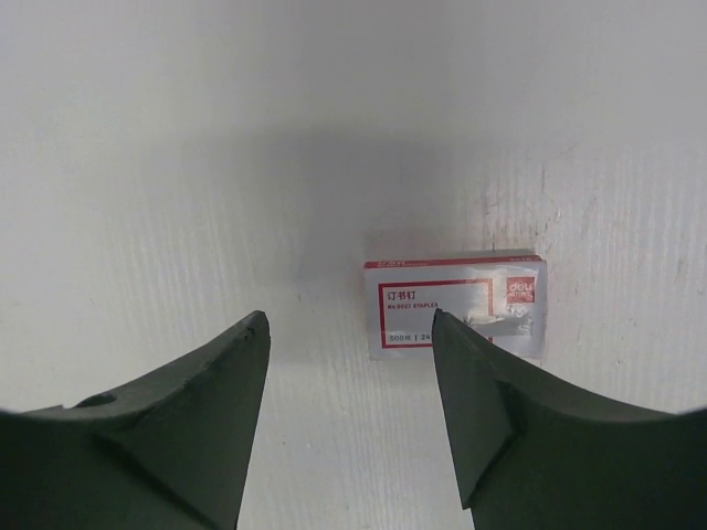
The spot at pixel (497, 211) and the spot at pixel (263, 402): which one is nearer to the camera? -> spot at pixel (497, 211)
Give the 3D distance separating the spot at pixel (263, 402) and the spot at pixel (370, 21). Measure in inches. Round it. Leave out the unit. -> 6
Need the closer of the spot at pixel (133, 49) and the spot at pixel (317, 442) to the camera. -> spot at pixel (133, 49)
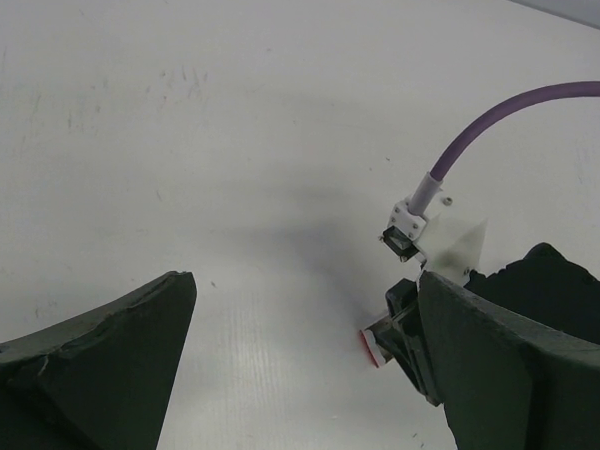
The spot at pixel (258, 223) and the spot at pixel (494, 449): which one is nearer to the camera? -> spot at pixel (494, 449)
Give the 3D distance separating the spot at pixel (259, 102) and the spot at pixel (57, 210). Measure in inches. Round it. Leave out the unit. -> 8
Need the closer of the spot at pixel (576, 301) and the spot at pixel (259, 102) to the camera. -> spot at pixel (576, 301)
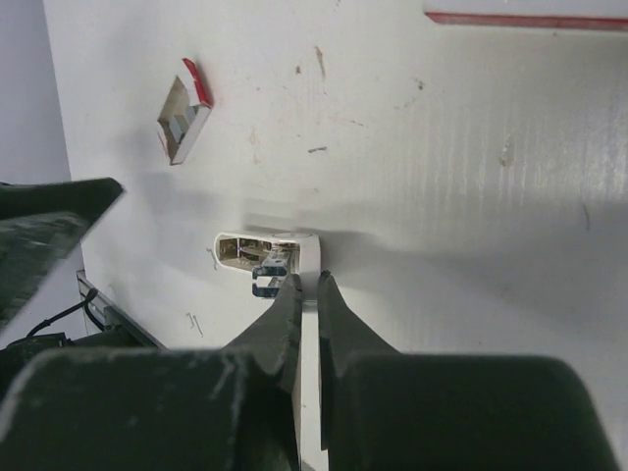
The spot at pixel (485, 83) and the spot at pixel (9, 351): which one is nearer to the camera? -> spot at pixel (485, 83)
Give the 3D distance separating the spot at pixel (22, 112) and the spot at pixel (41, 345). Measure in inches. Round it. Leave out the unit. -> 17
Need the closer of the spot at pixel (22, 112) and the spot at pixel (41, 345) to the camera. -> spot at pixel (41, 345)
